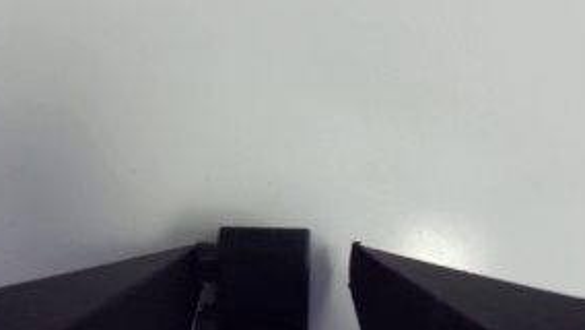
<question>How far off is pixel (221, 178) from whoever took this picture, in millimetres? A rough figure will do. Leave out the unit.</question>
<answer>128</answer>
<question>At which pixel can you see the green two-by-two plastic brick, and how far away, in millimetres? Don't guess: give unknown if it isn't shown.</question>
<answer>unknown</answer>
